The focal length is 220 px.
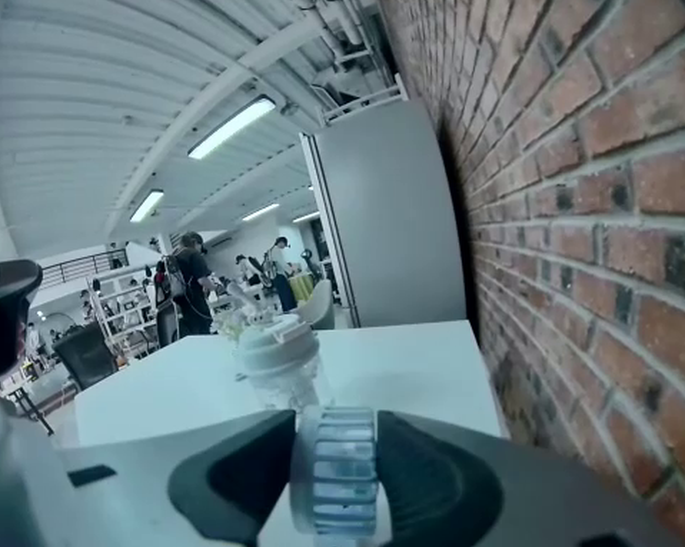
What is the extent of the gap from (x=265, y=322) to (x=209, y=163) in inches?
157.18

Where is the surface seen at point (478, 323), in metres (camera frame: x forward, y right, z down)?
(0.901, 0.639, 0.220)

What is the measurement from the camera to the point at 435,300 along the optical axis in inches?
34.73

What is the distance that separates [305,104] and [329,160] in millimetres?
2341

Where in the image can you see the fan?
(336, 470)

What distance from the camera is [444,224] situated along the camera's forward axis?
818mm

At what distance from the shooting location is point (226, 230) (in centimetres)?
446.8

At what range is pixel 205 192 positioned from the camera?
4002 millimetres

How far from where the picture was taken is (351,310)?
1.008 meters

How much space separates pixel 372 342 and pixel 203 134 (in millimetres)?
3309

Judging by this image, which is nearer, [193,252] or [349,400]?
[349,400]

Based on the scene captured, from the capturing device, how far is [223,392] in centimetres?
37.0

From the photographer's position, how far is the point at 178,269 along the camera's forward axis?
149.3 centimetres

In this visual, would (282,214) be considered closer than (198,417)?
No

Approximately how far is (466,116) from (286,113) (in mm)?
2080

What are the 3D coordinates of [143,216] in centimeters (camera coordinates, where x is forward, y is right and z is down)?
(302.4, -348.4, -112.4)

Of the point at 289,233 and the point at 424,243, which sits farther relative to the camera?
the point at 289,233

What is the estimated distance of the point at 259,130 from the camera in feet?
9.041
